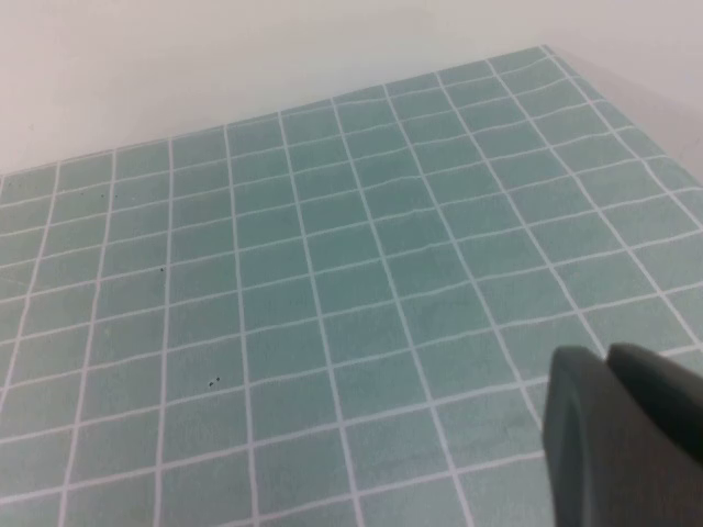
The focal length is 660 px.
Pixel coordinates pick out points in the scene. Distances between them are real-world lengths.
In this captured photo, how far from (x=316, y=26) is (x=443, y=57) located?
120 millimetres

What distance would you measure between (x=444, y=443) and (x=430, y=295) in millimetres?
104

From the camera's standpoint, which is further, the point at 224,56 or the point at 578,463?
the point at 224,56

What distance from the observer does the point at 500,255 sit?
424mm

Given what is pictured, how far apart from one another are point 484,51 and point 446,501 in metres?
0.436

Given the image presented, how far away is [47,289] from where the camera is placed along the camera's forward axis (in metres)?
0.465

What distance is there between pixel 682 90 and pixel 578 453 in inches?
26.46

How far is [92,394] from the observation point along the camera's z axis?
0.388 meters

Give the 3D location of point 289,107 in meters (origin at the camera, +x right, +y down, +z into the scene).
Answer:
(-0.049, -0.150, 0.607)

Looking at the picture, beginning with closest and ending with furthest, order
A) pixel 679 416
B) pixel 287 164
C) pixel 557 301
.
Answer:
1. pixel 679 416
2. pixel 557 301
3. pixel 287 164

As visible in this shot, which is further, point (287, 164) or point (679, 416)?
point (287, 164)

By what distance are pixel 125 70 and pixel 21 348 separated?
257 mm

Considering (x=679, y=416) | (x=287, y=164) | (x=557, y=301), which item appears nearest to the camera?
(x=679, y=416)

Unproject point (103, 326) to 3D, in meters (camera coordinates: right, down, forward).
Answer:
(-0.153, 0.036, 0.429)

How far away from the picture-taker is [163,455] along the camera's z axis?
0.350 m

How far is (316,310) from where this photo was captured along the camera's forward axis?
41.2 centimetres

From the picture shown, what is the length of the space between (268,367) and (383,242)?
0.403 ft

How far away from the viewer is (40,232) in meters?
0.519

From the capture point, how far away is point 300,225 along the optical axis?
0.477m

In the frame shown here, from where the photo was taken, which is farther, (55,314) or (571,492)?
(55,314)

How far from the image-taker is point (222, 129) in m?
0.598

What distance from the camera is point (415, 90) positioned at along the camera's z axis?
596 mm

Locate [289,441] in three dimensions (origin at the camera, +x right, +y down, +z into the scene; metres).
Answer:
(-0.028, 0.089, 0.345)
